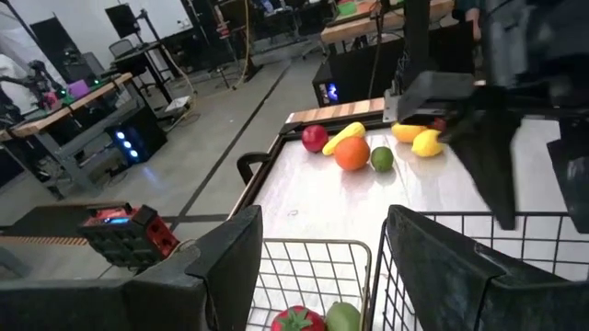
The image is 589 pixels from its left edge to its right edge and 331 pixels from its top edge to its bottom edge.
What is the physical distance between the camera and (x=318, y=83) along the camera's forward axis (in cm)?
235.0

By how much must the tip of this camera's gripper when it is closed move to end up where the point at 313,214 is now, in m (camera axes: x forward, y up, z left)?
(0.477, -0.072, -0.021)

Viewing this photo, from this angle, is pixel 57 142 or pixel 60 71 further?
pixel 60 71

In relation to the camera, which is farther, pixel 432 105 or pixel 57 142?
pixel 57 142

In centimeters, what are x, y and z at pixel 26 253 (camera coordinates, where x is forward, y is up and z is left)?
(259.4, -74.7, 238.6)

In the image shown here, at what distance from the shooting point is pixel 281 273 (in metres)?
0.49

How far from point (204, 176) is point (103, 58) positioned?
3149mm

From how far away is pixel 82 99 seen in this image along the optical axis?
3.01 m

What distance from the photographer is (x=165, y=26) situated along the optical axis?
4.72m

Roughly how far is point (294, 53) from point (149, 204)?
3.64 metres

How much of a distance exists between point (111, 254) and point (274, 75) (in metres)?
3.42

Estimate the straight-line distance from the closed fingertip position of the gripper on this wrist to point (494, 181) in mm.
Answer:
159

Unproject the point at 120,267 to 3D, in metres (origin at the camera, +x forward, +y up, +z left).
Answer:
(2.025, -0.677, 1.217)

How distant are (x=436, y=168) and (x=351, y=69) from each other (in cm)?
149.1

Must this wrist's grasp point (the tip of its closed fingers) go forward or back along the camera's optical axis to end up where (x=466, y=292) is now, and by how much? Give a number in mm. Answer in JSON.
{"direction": "back", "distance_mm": 45}

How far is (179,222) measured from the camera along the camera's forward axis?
2244mm

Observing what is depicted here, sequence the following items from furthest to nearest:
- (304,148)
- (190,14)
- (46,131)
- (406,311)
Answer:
(190,14) > (46,131) > (304,148) > (406,311)

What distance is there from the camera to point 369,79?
6.258 ft

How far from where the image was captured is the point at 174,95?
16.819 feet

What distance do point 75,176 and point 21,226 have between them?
0.77 m

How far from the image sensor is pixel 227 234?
0.258 feet

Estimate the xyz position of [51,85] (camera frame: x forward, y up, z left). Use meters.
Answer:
(3.177, 0.901, 2.657)

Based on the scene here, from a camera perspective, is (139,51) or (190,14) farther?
(190,14)

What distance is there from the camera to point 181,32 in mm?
4724

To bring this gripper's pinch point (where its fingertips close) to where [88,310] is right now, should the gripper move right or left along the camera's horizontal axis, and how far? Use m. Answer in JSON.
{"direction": "left", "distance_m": 0.035}

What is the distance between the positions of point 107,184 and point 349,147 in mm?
3451

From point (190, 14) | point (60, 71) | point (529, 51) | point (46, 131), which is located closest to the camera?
point (529, 51)
